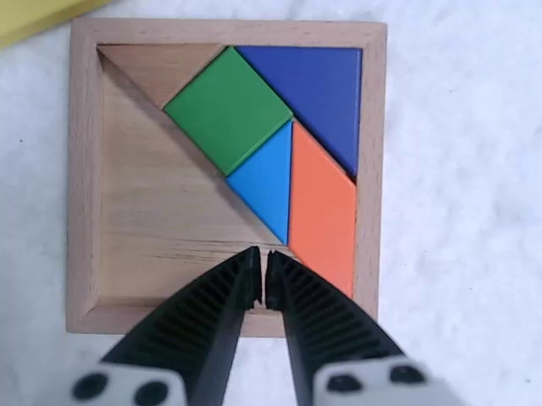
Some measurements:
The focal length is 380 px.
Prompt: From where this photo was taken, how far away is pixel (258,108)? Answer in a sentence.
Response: Looking through the camera, pixel (258,108) is about 14.1 centimeters away.

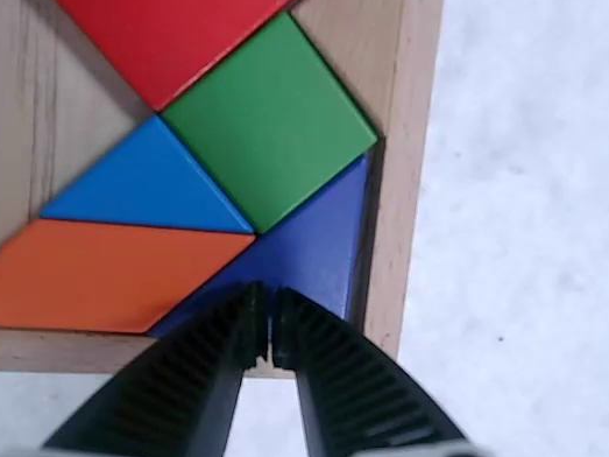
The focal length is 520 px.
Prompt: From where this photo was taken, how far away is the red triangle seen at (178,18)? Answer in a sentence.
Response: Looking through the camera, the red triangle seen at (178,18) is about 10.8 centimeters away.

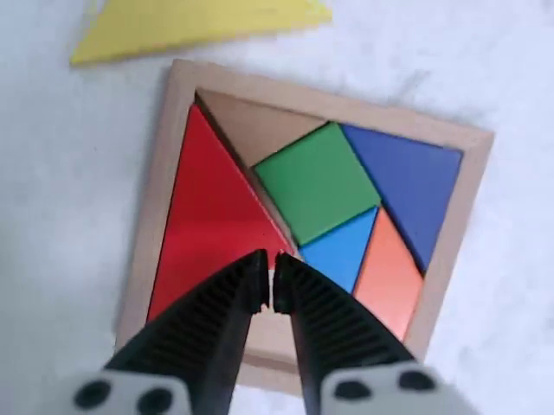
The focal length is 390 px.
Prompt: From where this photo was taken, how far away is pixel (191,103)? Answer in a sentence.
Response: Looking through the camera, pixel (191,103) is about 14.1 centimeters away.

